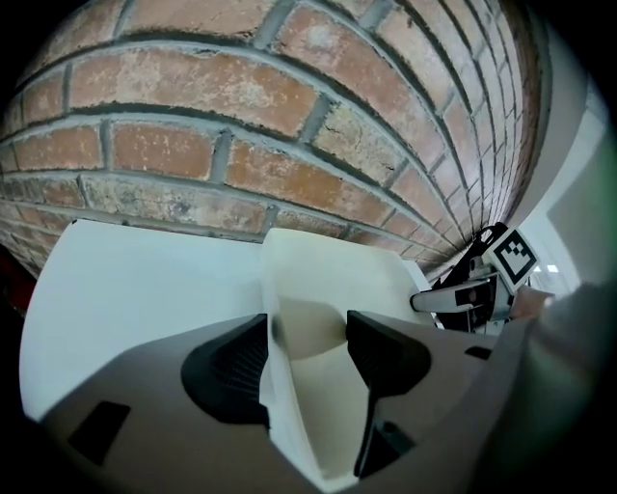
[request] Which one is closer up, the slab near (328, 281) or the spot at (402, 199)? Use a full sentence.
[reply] Between the spot at (402, 199) and the slab near (328, 281), the nearer to the camera turns out to be the slab near (328, 281).
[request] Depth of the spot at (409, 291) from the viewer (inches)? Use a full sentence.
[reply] As far as I can tell, the spot at (409, 291) is 5.7 inches from the camera.
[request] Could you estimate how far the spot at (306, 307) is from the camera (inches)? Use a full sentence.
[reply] Looking through the camera, the spot at (306, 307) is about 3.7 inches away.
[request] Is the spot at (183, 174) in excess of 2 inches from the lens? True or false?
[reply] True.
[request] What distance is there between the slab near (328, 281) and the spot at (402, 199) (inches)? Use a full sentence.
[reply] The Euclidean distance from the slab near (328, 281) to the spot at (402, 199) measures 7.3 inches.
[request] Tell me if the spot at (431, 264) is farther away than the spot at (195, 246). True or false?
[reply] True.
